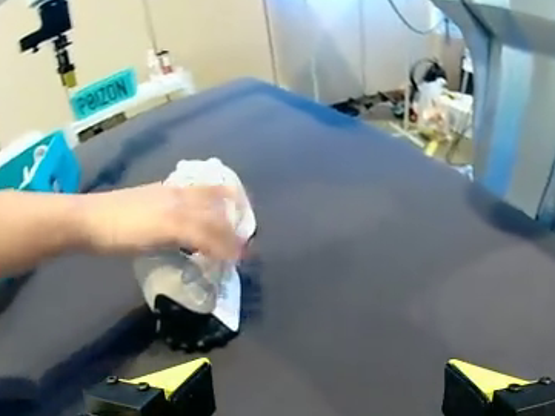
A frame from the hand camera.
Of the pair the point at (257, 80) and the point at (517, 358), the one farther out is the point at (257, 80).
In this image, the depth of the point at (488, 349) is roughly 24 centimeters.
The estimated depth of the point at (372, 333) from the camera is 28 centimeters.
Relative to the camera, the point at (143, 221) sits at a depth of 24 centimeters.
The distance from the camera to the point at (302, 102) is 83 centimeters.
